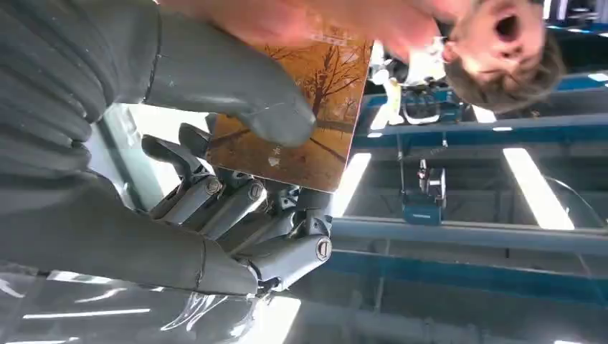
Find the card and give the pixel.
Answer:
[331, 155]

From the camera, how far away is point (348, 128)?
4.85 inches
